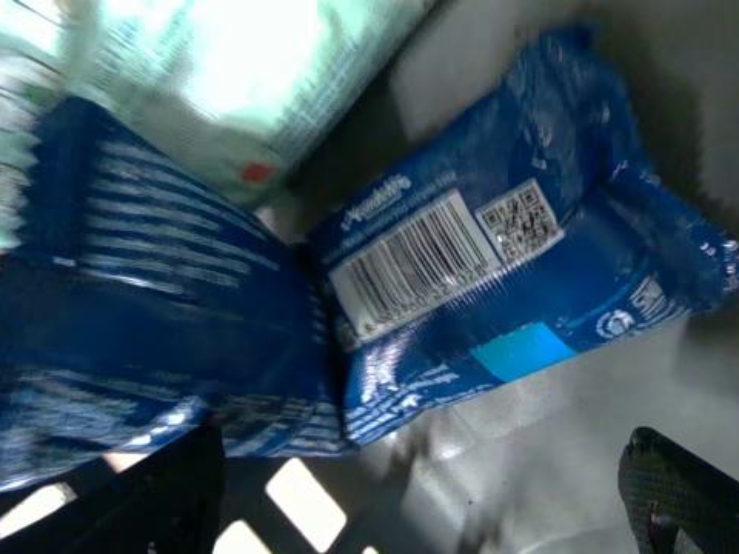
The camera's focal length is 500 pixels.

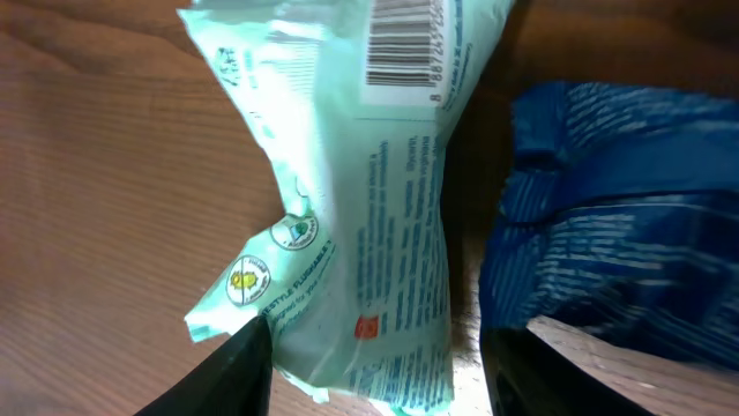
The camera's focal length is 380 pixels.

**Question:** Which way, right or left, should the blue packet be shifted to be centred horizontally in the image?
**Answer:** Left

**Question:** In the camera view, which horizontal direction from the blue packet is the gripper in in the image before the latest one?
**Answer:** Left

